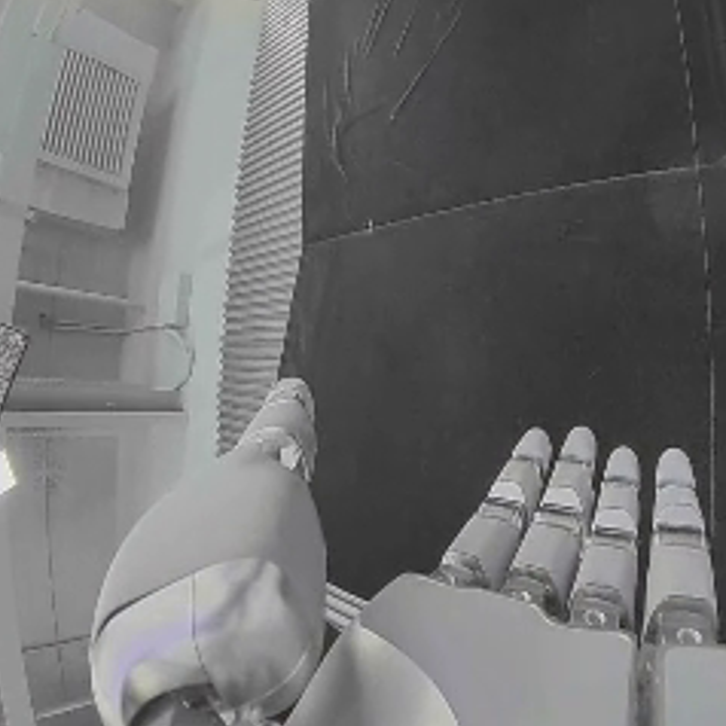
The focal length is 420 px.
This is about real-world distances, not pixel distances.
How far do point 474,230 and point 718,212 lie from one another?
468 millimetres

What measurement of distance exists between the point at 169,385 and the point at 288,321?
782 millimetres

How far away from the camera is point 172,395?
1.66 meters

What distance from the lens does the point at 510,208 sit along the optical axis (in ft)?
2.44

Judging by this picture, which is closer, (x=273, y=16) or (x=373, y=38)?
(x=373, y=38)

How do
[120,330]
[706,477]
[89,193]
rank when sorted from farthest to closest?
1. [120,330]
2. [89,193]
3. [706,477]

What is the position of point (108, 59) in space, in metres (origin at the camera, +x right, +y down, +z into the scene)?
(-1.269, -1.140, 1.608)

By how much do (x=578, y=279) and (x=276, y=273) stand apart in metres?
0.88

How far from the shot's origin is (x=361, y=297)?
1.00m

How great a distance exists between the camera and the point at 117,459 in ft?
6.53

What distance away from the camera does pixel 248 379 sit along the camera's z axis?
134.6 cm

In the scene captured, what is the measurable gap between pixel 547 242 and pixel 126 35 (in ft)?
6.98

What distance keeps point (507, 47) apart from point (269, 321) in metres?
0.90

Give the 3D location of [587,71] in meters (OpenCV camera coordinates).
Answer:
(0.416, -0.447, 0.630)

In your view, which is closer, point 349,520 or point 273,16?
point 349,520

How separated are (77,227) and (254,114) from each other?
1104 millimetres

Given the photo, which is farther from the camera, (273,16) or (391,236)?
(273,16)

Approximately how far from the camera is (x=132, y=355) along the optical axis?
1.92m

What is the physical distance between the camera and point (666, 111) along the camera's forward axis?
546 millimetres

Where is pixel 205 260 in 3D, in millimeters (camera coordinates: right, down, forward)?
(-626, -317, 1566)

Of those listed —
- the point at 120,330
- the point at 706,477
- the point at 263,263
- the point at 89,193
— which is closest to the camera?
the point at 706,477

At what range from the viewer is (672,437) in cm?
55.6

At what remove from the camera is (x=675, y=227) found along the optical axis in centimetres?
55.3
